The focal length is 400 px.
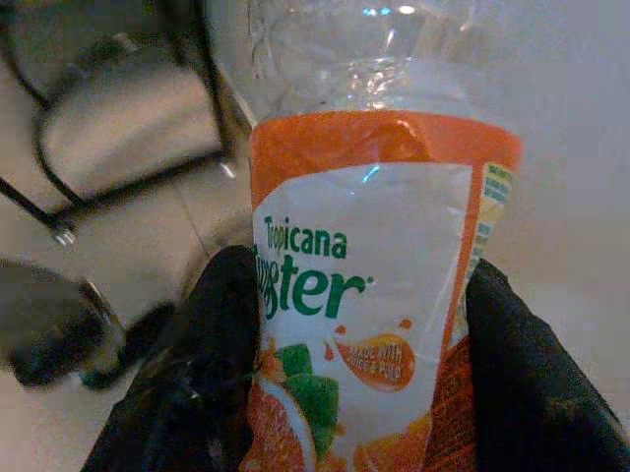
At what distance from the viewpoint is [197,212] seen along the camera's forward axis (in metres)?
0.75

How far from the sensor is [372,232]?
0.06 meters

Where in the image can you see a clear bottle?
[379, 295]

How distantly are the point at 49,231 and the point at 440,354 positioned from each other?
802mm

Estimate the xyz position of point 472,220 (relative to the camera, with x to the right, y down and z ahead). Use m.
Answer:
(0.025, -0.002, 0.063)

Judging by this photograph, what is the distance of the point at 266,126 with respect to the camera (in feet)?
0.23

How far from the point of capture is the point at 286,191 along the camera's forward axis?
0.07 m

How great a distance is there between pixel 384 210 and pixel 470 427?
0.04 metres

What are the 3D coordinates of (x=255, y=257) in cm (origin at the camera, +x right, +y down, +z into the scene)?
(-1.2, 0.5, 8.2)

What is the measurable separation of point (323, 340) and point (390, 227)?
0.82 inches

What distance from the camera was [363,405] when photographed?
6.2 centimetres

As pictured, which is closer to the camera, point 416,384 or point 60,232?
point 416,384

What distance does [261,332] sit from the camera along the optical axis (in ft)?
0.23

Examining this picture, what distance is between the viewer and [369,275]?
6.2 centimetres

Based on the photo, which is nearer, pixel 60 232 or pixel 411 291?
pixel 411 291

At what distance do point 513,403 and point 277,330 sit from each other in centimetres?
3.9

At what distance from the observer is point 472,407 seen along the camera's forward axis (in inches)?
2.70
